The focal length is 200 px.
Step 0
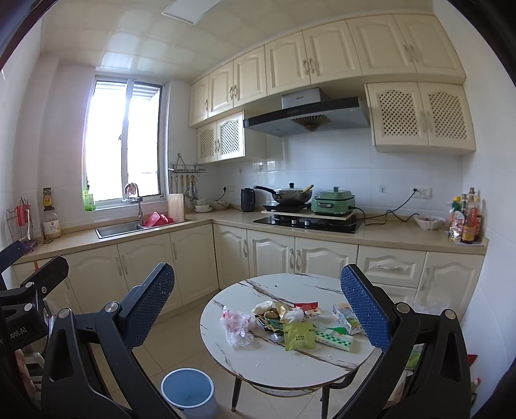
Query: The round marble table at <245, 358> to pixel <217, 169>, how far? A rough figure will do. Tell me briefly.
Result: Best guess: 2398 millimeters.
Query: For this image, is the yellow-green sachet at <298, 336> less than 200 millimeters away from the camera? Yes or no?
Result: no
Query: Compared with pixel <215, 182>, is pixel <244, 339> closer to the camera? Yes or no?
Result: yes
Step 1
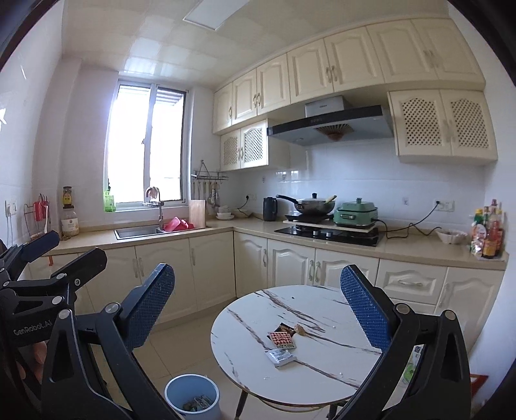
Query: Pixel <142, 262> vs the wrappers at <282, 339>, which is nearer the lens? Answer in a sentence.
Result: The wrappers at <282, 339> sit closer.
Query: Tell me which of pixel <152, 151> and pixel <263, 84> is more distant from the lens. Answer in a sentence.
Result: Pixel <152, 151>, it's more distant.
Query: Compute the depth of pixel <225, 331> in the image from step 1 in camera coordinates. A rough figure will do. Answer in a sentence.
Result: It's 521 millimeters away.
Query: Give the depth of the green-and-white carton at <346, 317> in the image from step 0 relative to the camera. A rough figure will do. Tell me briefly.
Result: About 481 millimeters.
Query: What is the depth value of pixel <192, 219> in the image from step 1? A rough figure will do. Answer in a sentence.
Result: I'd say 1924 millimeters.
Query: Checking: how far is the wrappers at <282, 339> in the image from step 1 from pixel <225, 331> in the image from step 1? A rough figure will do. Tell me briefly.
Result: 174 millimeters or so.
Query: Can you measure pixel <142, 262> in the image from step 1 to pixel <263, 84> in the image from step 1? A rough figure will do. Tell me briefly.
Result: Best guess: 1850 millimeters.
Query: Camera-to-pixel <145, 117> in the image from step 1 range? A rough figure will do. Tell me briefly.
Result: Approximately 1857 millimeters.
